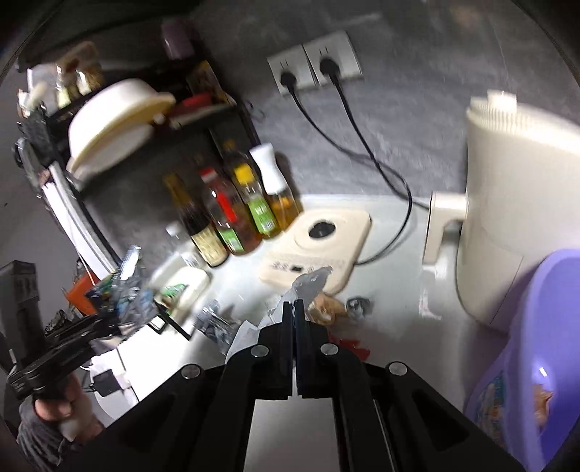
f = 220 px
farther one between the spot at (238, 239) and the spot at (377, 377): The spot at (238, 239)
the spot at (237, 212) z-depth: 47cm
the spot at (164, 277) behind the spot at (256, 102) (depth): 9cm
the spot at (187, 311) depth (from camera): 43cm
